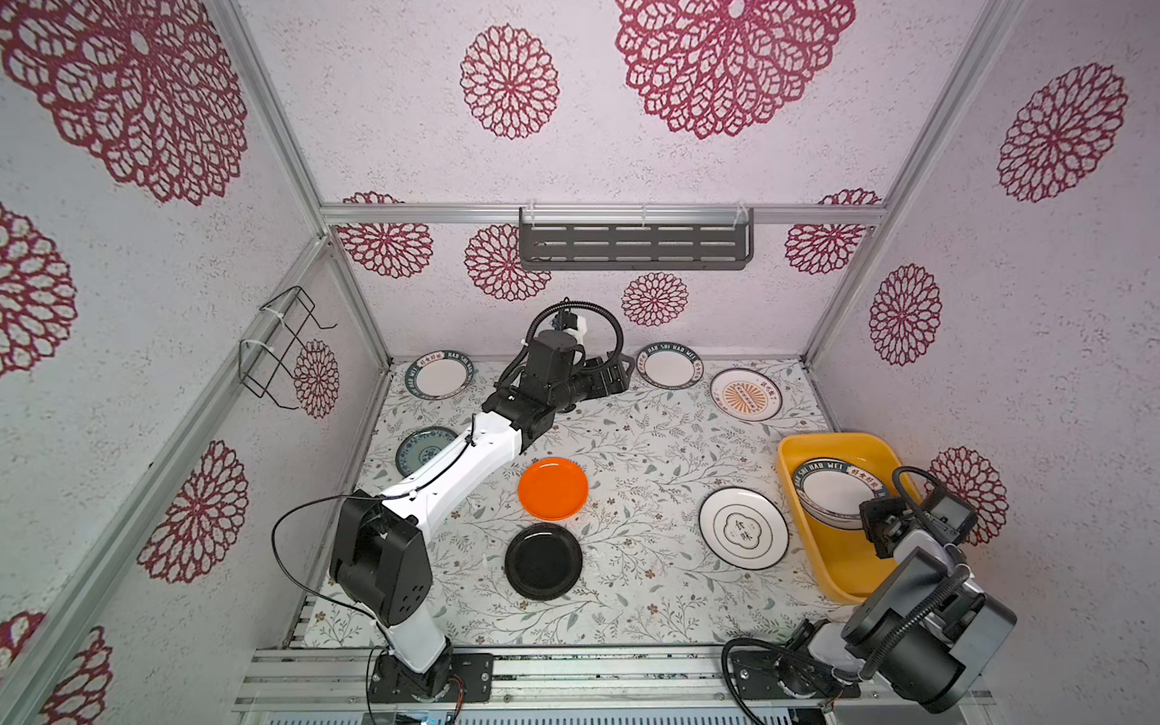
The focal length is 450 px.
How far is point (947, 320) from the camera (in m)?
0.847
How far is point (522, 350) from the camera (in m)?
0.625
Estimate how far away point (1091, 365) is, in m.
0.598
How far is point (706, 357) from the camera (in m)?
1.253
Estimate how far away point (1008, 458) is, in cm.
71.7
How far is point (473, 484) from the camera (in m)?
0.492
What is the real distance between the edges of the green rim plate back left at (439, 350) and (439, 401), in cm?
17.0
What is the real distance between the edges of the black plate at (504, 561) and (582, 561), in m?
0.151
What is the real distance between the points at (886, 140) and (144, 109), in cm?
119.7
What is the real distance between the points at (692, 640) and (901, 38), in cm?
108.2
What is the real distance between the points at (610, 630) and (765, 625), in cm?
27.9
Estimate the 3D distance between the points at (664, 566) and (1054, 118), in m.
0.922
